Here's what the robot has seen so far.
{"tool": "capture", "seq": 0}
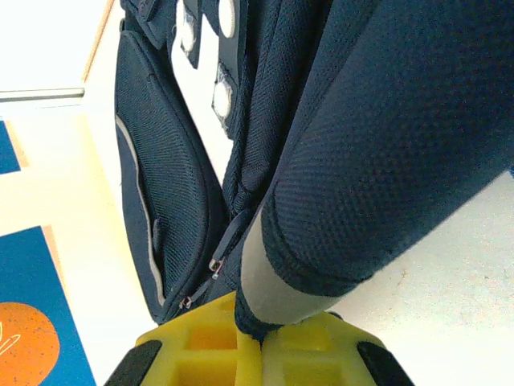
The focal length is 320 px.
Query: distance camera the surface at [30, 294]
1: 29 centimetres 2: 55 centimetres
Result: 2
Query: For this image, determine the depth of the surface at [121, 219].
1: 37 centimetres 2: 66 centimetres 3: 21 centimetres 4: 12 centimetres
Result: 2
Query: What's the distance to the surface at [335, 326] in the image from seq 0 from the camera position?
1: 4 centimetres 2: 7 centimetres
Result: 2
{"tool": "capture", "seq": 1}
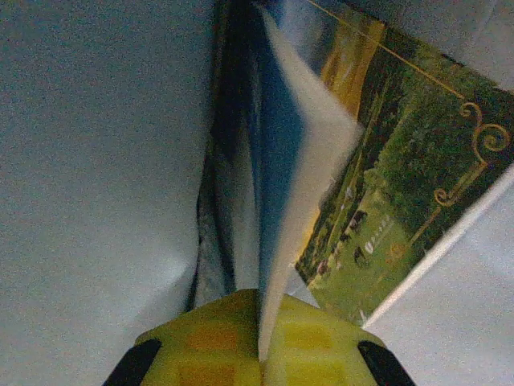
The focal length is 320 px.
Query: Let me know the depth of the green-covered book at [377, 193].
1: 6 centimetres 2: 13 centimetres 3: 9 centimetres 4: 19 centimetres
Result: 2
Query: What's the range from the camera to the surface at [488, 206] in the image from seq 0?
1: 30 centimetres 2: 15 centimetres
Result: 2
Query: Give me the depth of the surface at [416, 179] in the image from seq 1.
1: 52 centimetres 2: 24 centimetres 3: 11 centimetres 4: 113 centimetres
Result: 3
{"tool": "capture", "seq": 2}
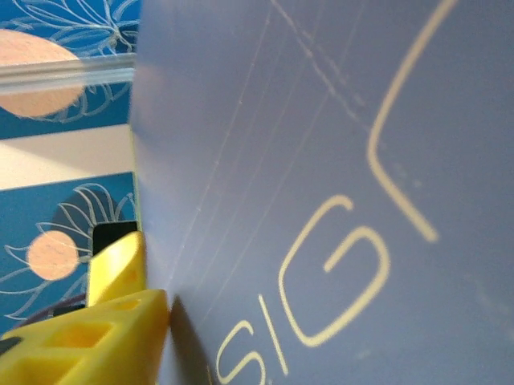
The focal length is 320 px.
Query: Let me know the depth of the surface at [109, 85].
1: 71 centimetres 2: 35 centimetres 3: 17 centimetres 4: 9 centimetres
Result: 1
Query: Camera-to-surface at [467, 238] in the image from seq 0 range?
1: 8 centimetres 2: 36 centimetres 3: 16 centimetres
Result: 3
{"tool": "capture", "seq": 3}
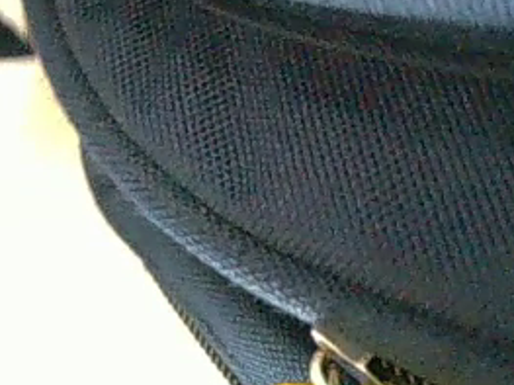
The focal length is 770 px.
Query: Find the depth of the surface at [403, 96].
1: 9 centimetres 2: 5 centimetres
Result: 1
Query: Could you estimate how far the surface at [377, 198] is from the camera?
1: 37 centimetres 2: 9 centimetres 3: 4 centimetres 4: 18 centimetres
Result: 2
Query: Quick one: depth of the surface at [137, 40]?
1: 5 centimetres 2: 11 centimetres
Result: 2
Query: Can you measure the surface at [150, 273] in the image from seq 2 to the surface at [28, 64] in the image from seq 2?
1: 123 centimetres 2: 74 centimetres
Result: 2
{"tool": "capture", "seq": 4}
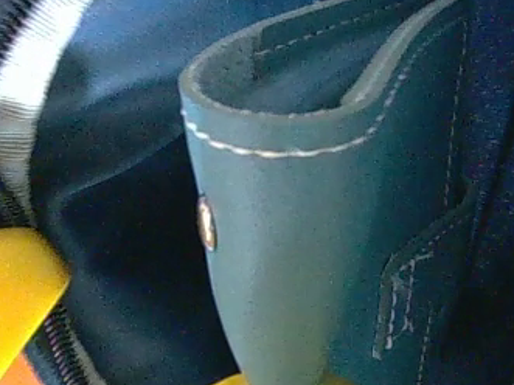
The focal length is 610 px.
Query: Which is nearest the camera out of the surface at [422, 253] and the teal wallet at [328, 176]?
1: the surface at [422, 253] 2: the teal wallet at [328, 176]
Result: 2
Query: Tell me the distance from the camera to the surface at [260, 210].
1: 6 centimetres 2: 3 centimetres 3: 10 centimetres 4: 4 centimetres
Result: 1
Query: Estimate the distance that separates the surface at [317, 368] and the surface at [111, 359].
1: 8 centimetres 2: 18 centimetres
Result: 1
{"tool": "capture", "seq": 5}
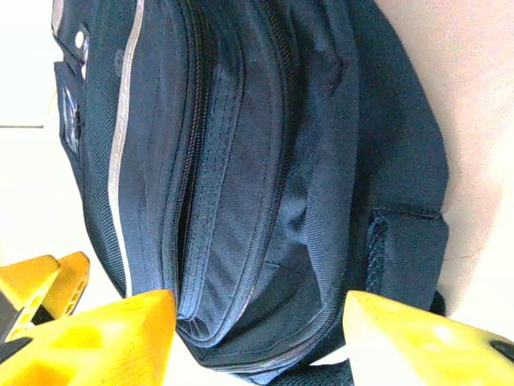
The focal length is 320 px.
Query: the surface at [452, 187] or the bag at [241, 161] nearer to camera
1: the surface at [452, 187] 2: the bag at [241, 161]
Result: 2
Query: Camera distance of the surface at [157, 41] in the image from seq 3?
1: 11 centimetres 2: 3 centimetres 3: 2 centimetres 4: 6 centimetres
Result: 1
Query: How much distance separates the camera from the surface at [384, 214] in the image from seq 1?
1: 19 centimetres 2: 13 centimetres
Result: 2
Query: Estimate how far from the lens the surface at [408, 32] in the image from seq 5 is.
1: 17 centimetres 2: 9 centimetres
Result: 1
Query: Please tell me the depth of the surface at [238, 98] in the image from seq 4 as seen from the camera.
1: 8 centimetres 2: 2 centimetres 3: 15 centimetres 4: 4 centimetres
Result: 1
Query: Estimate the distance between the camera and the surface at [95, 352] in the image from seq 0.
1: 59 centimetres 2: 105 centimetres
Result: 1
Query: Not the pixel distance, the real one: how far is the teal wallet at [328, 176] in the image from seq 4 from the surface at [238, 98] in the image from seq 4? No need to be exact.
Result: 2 centimetres
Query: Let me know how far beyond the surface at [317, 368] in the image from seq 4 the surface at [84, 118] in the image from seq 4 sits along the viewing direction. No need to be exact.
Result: 4 centimetres
